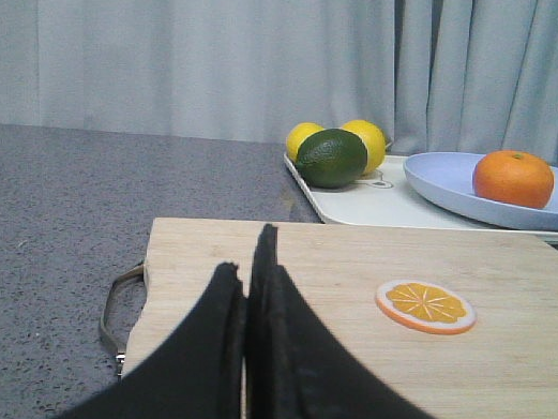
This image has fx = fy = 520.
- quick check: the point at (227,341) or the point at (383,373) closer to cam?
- The point at (227,341).
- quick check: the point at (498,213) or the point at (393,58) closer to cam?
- The point at (498,213).
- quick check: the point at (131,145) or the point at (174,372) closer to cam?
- The point at (174,372).
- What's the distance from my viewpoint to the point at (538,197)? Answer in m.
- 0.522 metres.
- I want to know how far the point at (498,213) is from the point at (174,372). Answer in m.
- 0.477 metres.
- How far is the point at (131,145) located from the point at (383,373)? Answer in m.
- 0.527 metres.
